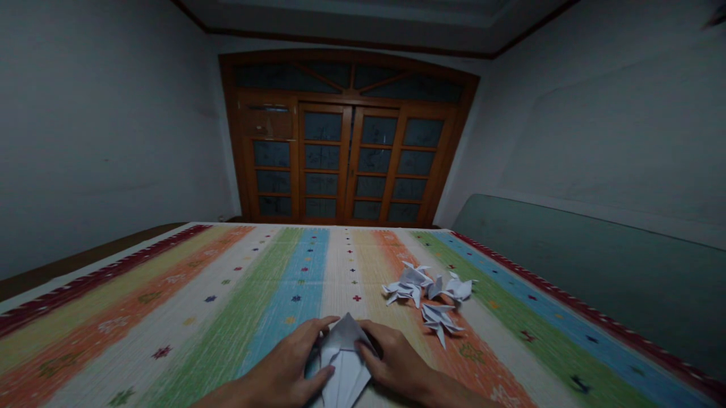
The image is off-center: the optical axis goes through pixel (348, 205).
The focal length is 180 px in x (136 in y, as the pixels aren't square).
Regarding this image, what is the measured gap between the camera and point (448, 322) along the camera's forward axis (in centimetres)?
37.2

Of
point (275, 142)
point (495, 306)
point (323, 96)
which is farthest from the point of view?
point (275, 142)

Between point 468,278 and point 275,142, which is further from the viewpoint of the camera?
point 275,142

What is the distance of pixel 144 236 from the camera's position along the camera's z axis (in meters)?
0.731

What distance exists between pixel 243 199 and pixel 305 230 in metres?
1.948

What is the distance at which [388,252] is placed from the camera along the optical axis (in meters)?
0.687

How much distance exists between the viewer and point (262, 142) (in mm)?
1966

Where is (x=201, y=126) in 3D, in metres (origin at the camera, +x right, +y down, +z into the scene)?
(-1.526, -1.095, 1.838)

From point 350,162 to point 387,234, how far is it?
1.550m

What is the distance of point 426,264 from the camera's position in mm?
622

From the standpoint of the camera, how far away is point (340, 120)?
6.283 feet

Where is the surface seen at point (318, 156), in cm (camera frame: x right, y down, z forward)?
(-34.4, -76.5, 211.0)

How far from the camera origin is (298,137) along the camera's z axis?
1.989 m

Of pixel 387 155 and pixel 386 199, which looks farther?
pixel 386 199

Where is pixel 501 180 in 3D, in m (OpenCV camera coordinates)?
(1.403, -0.298, 1.609)

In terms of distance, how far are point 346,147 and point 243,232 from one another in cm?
168.6

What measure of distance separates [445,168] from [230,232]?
239.5 cm

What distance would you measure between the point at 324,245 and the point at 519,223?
168.6cm

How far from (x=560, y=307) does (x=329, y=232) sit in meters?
0.780

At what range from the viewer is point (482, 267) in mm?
630

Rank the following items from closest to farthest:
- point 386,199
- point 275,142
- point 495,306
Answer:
point 495,306 < point 275,142 < point 386,199

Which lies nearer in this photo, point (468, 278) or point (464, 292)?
point (464, 292)

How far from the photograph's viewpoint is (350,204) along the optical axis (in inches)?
94.10
